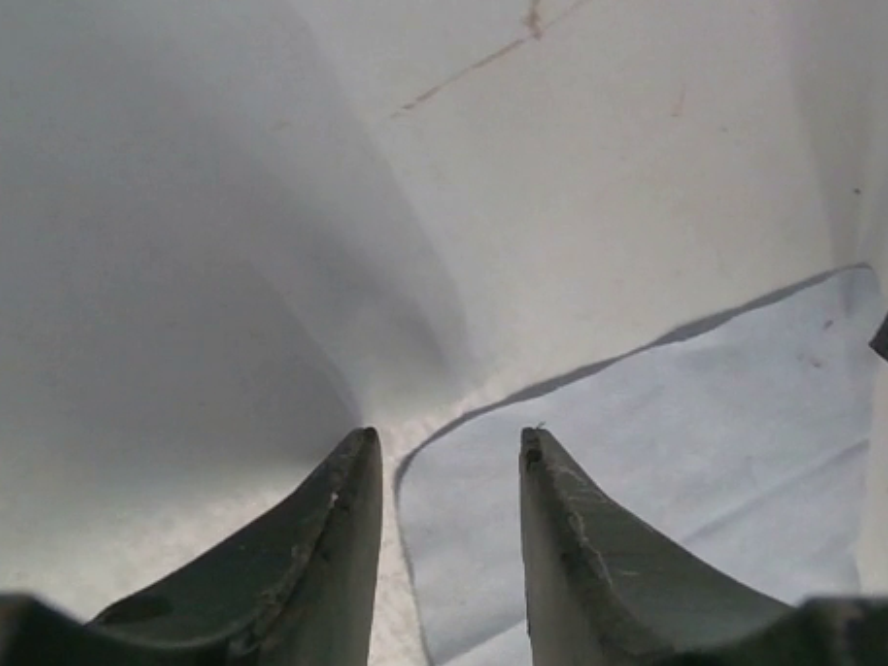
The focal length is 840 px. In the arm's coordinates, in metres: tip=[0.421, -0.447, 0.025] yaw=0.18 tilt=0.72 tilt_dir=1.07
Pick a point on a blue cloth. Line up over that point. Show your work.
Blue cloth: pixel (688, 437)
Going straight down, the gripper lands at: (426, 424)
Gap right in the picture ≈ 0.066 m
Gap up in the picture ≈ -0.019 m
Picture right, in the arm's axes = (cos(yaw), sin(yaw)) = (cos(0.18), sin(0.18)) = (0.984, 0.179)
Picture up, in the arm's axes = (-sin(yaw), cos(yaw)) = (-0.179, 0.984)
Move = gap right * picture right + gap up * picture up = 0.066 * (0.984, 0.179) + (-0.019) * (-0.179, 0.984) = (0.068, -0.007) m
Goal = tip + move = (0.421, -0.447) + (0.068, -0.007) = (0.489, -0.454) m
Length of the move = sqrt(0.068^2 + (-0.007)^2) = 0.068 m
Lined up before the move (within 0.02 m)? 0.068 >= 0.02, so no
